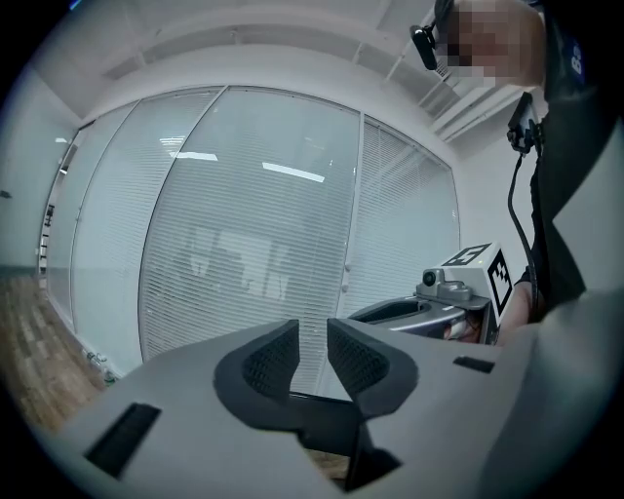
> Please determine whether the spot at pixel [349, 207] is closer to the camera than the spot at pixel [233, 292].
Nope
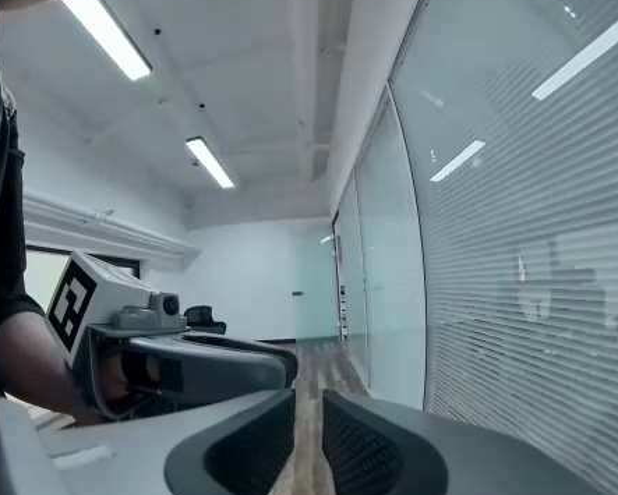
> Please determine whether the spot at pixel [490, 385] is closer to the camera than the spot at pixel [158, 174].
Yep
